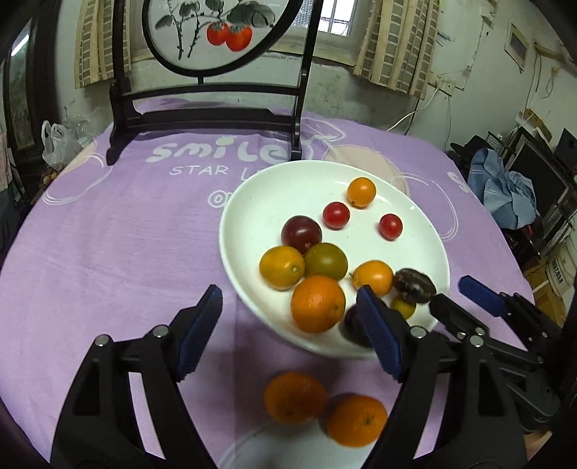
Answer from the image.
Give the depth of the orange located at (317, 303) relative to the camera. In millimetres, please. About 148 millimetres from the camera.
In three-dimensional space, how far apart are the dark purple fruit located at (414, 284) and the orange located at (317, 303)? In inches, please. Roughly 3.2 inches.
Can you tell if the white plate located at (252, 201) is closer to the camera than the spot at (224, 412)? no
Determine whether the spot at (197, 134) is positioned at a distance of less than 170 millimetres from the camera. no
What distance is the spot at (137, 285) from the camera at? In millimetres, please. The depth is 172 millimetres.
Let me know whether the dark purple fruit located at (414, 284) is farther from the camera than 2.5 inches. yes
